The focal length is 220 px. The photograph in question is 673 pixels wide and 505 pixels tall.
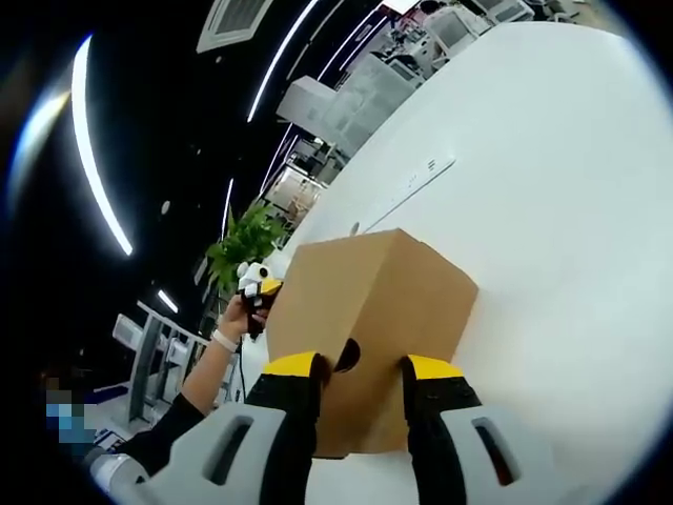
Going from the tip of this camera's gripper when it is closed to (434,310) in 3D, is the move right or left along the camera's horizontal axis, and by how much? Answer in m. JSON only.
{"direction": "right", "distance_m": 0.043}

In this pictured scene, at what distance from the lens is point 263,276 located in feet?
1.540

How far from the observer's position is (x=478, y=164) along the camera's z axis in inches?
8.55

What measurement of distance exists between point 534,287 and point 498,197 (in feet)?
0.333

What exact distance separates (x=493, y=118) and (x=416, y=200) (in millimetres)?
176

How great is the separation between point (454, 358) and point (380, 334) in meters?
0.086

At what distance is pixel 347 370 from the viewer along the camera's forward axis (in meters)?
0.102

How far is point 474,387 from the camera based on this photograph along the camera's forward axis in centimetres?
12.0

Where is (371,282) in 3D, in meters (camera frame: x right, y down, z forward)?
(0.011, 0.013, 0.113)

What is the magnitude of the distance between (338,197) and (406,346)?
70.6 centimetres

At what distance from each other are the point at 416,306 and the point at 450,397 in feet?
0.208

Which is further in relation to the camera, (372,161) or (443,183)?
(372,161)

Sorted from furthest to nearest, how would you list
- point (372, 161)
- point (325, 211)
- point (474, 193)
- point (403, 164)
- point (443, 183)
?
1. point (325, 211)
2. point (372, 161)
3. point (403, 164)
4. point (443, 183)
5. point (474, 193)

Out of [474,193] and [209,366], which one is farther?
[209,366]

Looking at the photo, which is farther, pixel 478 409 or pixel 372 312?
pixel 372 312

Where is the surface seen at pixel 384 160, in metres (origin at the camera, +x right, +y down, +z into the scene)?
(0.086, -0.247, 0.525)

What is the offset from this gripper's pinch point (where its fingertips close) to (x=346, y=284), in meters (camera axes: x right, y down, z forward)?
(-0.014, -0.039, 0.006)

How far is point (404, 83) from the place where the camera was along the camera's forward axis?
2.203 ft

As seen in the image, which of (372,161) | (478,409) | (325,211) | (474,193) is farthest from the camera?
(325,211)

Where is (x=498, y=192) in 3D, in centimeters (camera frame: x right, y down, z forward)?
(14.7, -6.5, 17.8)

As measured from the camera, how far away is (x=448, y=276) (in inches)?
5.48

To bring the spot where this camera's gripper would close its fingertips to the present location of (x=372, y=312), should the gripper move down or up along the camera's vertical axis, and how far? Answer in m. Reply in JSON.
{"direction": "up", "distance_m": 0.027}

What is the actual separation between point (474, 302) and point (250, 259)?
0.713 metres

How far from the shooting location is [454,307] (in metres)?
0.144

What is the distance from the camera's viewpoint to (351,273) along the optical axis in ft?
0.446

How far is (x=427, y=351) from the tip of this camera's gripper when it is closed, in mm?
40

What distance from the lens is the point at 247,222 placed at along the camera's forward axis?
2.328 ft
